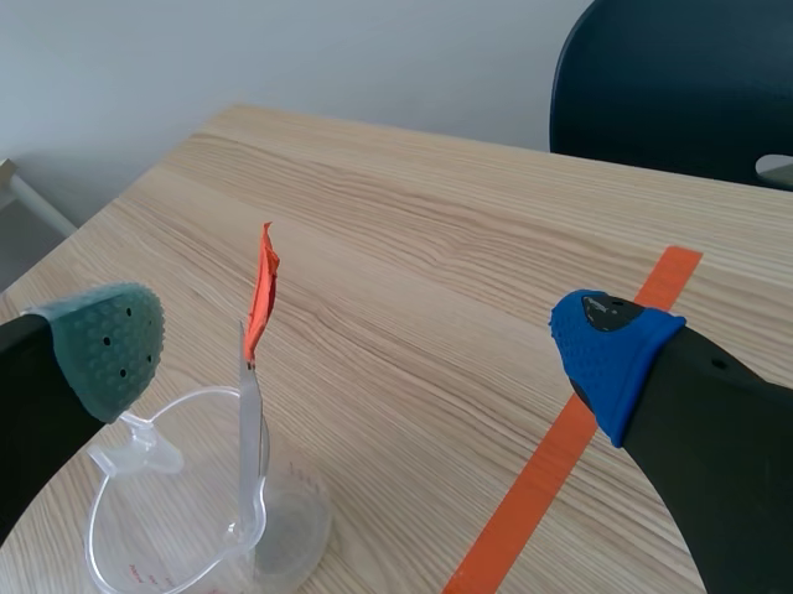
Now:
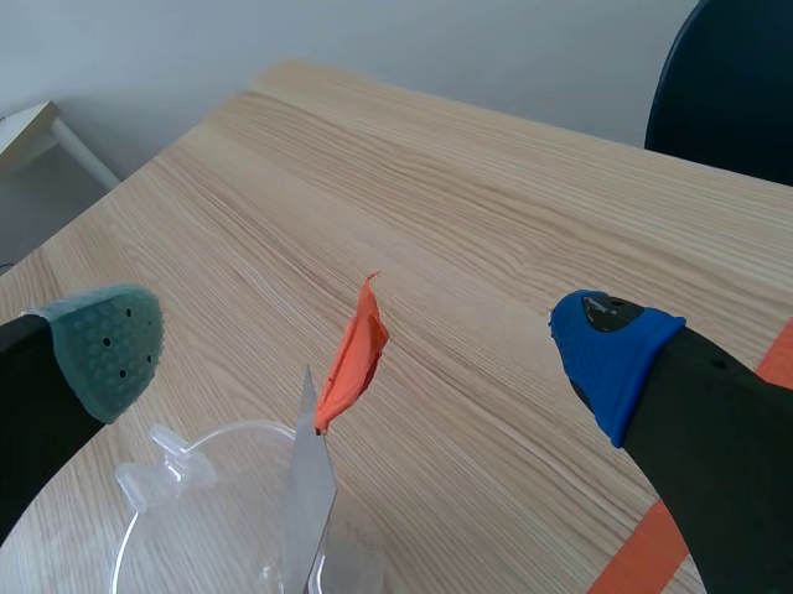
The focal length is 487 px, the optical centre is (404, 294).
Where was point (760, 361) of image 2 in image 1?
hidden
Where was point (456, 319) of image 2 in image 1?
[387, 306]
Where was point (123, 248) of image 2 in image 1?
[87, 283]
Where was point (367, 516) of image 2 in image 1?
[317, 476]
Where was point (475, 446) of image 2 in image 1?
[406, 405]
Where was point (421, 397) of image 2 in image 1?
[360, 373]
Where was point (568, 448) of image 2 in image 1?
[481, 396]
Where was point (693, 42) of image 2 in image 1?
[569, 60]
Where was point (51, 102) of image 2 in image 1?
[8, 160]
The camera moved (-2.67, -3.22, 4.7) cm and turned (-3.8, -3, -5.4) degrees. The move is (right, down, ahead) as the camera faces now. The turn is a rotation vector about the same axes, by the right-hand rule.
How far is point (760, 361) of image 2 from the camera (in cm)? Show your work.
Same point in image 1: hidden, so can't triangulate
Estimated depth ≈ 24.1 cm
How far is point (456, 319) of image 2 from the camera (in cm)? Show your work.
Same point in image 1: (387, 306)
Lens distortion: small
With the camera's turn undone = (387, 306) rotated by (3.8, 3, 5.4) degrees = (413, 273)
Disparity in y = 273 − 319 = -46 px
Pixels from centre = 273 − 294 = -21 px
Depth = (focal length × move down − pixels from centre × move ahead) / disparity = (487 × (-3.22) − (-21) × 4.7) / (-46) = (-1568.14 − (-98.7)) / (-46) = -1469.44 / (-46) = 31.9 cm
